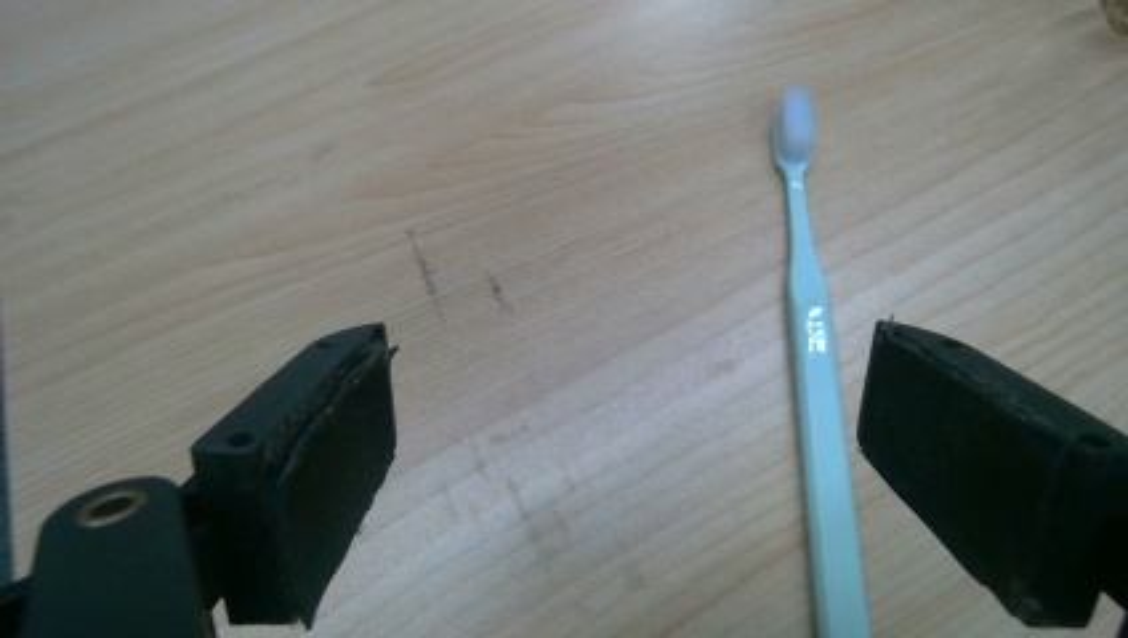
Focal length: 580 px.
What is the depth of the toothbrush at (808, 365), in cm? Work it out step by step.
Physical size: about 1.2 cm
Endpoints: (793, 367), (836, 362)
Apparent size = sqrt((836 - 793)^2 + (367 - 362)^2) = 43 px
Depth = focal length * physical size / apparent size = 580 * 1.2 / 43 = 16.2 cm
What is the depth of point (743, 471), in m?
0.168
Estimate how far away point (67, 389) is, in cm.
19.9
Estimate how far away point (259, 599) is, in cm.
6.7
